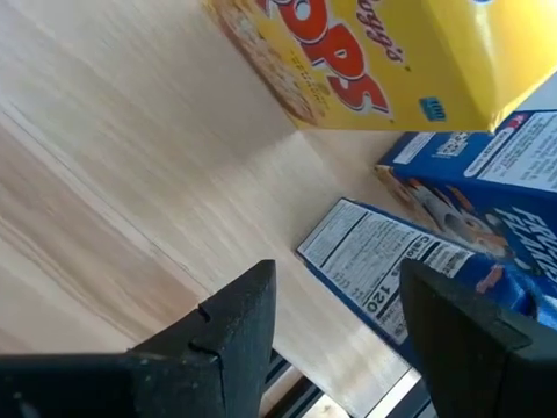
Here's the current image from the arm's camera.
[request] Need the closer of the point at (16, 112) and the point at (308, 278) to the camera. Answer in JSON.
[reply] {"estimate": "point at (16, 112)"}
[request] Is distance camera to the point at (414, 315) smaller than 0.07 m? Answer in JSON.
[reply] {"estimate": false}
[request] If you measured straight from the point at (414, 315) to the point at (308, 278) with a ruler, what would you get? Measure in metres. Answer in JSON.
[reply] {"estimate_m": 0.120}
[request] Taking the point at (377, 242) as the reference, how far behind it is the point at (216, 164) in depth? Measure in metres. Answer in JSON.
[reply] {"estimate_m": 0.034}
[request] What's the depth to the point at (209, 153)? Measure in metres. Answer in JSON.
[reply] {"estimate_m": 0.181}
